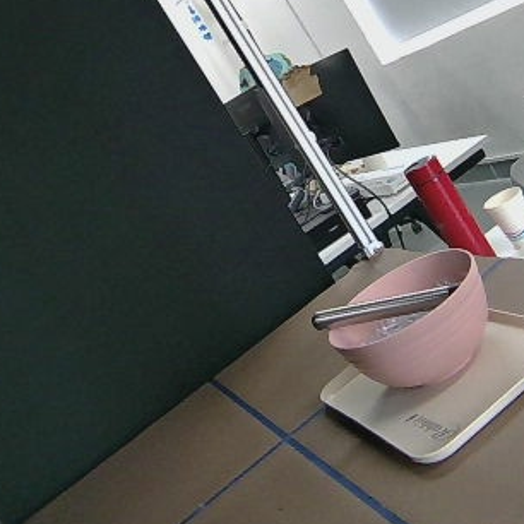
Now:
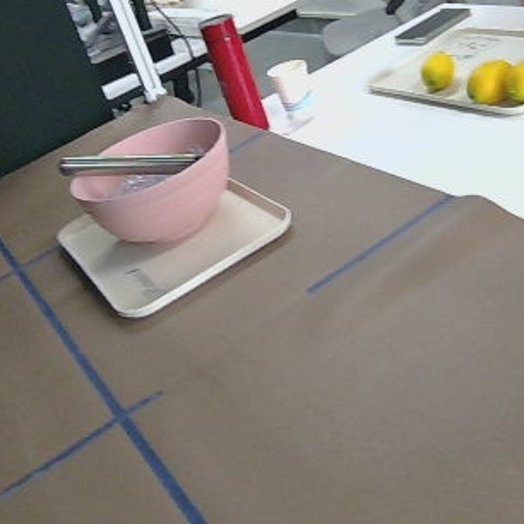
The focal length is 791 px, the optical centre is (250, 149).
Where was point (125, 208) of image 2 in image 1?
[390, 351]
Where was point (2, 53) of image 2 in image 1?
[222, 236]
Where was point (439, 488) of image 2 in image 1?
out of view
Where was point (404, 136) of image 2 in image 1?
out of view
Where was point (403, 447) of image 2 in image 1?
out of view
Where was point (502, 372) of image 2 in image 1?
out of view
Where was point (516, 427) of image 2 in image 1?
out of view
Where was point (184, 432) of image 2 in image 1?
out of view
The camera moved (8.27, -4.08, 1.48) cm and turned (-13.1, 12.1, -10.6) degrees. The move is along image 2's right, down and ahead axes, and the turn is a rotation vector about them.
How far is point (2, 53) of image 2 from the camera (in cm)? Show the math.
Match in image 1: (222, 236)
Lens distortion: small
Without the rotation = (222, 236) rotated by (13.1, -12.1, 10.6) degrees = (52, 32)
Disparity in x = 52 − 2 = 50 px
Pixels from centre = 52 − 250 = -198 px
Depth = (focal length × move right − pixels from centre × move ahead) ÷ disparity = (791 × 8.27 − (-198) × 1.48) ÷ 50 = (6541.57 − (-293.04)) ÷ 50 = 6834.61 ÷ 50 = 136.7 cm
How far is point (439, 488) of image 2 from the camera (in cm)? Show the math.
Match in image 1: out of view, so can't triangulate
Estimated depth ≈ 51.0 cm
